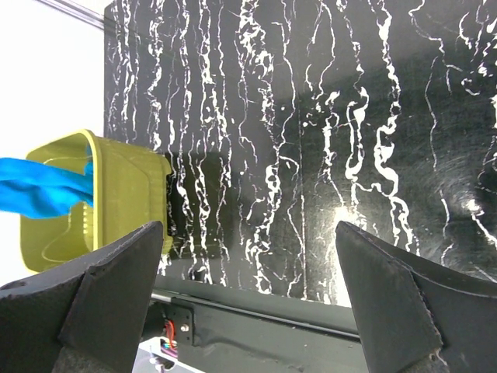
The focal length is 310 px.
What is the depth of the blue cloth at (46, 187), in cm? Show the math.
True span ≈ 9.4 cm
Edge pixels: (46, 165), (46, 217)
Span in the image = 217 - 165 = 52 px
Depth = focal length × true span / span in the image = 310 × 9.4 / 52 = 56.0 cm
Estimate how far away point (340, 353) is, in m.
0.404
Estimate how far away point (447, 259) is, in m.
0.335
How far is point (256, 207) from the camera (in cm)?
49.7
